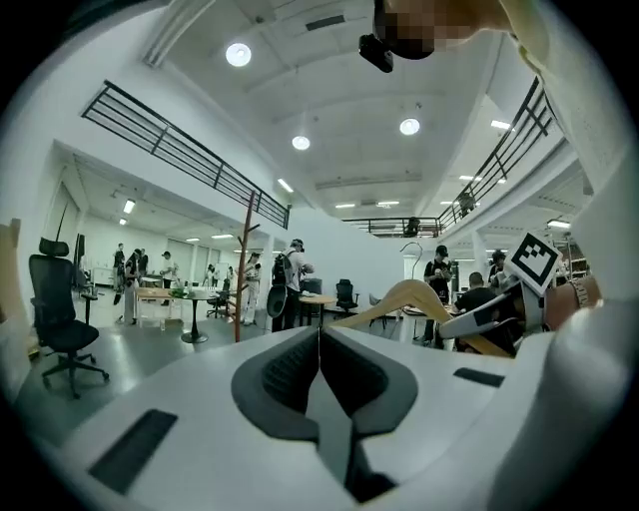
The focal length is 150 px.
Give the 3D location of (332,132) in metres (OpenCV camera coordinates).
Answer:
(0.507, -4.275, 4.474)

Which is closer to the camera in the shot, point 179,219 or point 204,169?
point 204,169

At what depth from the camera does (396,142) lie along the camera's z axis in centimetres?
438.2

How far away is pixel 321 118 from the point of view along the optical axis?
3.94 meters

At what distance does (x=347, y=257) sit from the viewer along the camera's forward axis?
482.1 cm

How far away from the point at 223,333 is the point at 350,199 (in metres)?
8.91

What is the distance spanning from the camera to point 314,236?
5.41m

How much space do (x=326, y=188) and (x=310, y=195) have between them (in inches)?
40.21

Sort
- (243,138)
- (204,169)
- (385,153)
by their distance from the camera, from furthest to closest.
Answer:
1. (385,153)
2. (243,138)
3. (204,169)

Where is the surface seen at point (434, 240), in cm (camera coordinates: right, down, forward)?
(480.4, -53.7, 532.4)

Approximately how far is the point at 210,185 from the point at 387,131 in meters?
5.61

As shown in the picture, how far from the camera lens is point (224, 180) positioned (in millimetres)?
3210

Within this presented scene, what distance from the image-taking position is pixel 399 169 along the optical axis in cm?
574.2

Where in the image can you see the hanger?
(409, 297)

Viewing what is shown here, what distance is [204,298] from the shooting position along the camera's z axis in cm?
184.4

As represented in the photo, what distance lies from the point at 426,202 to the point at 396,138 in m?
4.42

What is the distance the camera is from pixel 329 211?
32.415 ft

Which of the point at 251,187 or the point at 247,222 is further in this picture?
the point at 251,187
